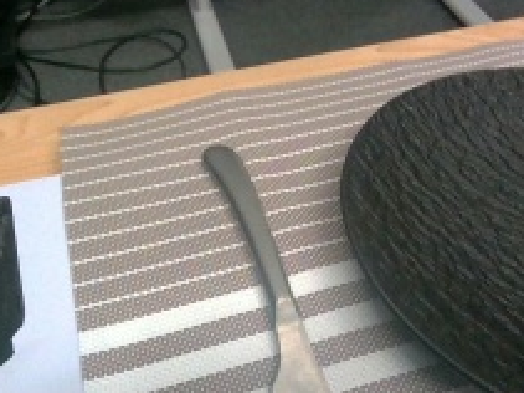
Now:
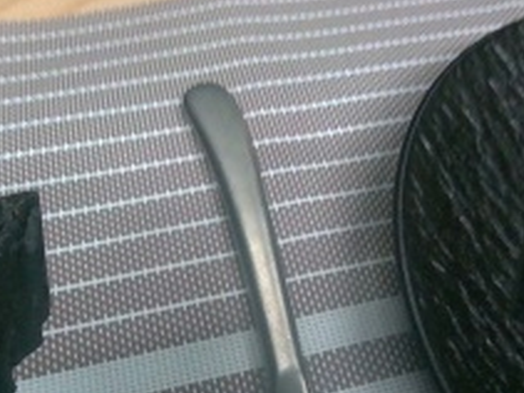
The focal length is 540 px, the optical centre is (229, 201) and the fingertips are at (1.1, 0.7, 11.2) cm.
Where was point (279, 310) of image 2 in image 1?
[276, 269]
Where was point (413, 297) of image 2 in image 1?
[363, 257]
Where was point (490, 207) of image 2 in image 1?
[408, 195]
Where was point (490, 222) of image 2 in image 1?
[409, 204]
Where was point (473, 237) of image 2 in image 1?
[396, 212]
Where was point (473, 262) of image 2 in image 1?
[397, 226]
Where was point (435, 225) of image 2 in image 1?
[370, 204]
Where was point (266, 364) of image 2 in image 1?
[270, 303]
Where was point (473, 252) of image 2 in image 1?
[397, 220]
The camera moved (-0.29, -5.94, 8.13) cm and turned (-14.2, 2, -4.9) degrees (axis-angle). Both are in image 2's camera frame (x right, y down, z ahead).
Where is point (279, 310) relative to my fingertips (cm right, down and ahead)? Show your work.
Same point in image 1: (276, 269)
Lens distortion: small
Without the rotation = (276, 269) rotated by (14.2, -2, 4.9) degrees = (257, 138)
Disparity in y = 138 - 310 = -172 px
Pixels from centre = 138 - 201 = -63 px
Depth = (focal length × move down - pixels from centre × move ahead) / disparity = (540 × (-5.94) - (-63) × 8.13) / (-172) = (-3207.6 - (-512.19)) / (-172) = -2695.41 / (-172) = 15.7 cm
Right of the camera = (x - centre x) × depth / focal length = (279 - 229) × 15.7 / 540 = 1.5 cm
Down from the camera = (y - centre y) × depth / focal length = (310 - 201) × 15.7 / 540 = 3.2 cm
From the fingertips = (right, down, depth) - fingertips = (1.5, 3.2, 15.7) - (1.1, 0.7, 11.2) = (0.4, 2.5, 4.5) cm
Between the fingers? no
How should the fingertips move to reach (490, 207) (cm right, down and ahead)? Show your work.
Same point in image 1: (408, 195)
Lens distortion: small
Without the rotation = (408, 195) rotated by (14.2, -2, 4.9) degrees = (398, 74)
Disparity in y = 74 - 207 = -133 px
Pixels from centre = 74 - 201 = -127 px
Depth = (focal length × move down - pixels from centre × move ahead) / disparity = (540 × (-5.94) - (-127) × 8.13) / (-133) = (-3207.6 - (-1032.51)) / (-133) = -2175.09 / (-133) = 16.4 cm
Right of the camera = (x - centre x) × depth / focal length = (490 - 229) × 16.4 / 540 = 7.9 cm
Down from the camera = (y - centre y) × depth / focal length = (207 - 201) × 16.4 / 540 = 0.2 cm
From the fingertips = (right, down, depth) - fingertips = (7.9, 0.2, 16.4) - (1.1, 0.7, 11.2) = (6.8, -0.5, 5.2) cm
Between the fingers? no
